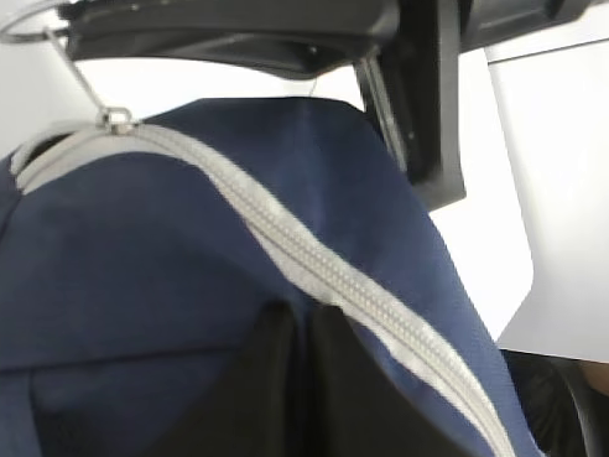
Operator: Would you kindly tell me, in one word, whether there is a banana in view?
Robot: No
Operator: Distance from camera: which is greater, the spot at (301, 260) or the spot at (524, 159)?
Robot: spot at (524, 159)
Operator: From where the camera sits, does the spot at (596, 93) lie nearer than the spot at (173, 93)? True or false?
Robot: false
Operator: how about the spot at (156, 448), is it farther than 0.1 m from the camera
True or false?
Robot: false
Operator: The zipper located at (306, 269) is it farther from camera than the spot at (48, 47)? True or false?
Robot: false
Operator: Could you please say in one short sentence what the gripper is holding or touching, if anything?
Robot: The gripper appears to be holding a metal ring attached to the zipper pull.
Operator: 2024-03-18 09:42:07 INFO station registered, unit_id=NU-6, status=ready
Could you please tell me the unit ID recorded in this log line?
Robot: NU-6
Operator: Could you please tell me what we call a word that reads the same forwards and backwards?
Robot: A palindrome
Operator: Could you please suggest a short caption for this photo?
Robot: Gripper above a navy zippered fabric item
